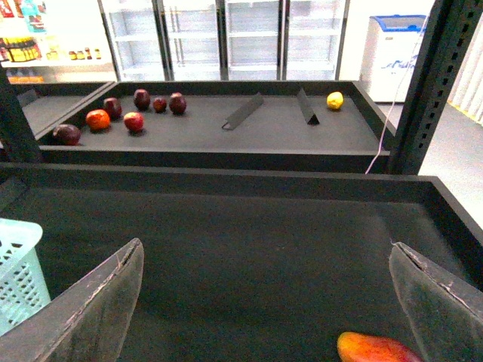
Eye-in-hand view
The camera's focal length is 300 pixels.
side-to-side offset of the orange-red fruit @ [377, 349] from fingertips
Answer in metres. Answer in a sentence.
Laterally, the orange-red fruit @ [377, 349] lies away from the gripper tips by 0.189 metres right.
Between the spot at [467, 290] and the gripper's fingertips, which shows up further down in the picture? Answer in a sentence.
The spot at [467, 290] is further down in the picture.
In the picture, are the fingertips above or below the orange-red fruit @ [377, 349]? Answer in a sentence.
The fingertips appear above the orange-red fruit @ [377, 349] in the picture.
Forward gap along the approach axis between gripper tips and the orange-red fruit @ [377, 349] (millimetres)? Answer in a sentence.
To be level with the orange-red fruit @ [377, 349], the gripper must still advance 179 millimetres.
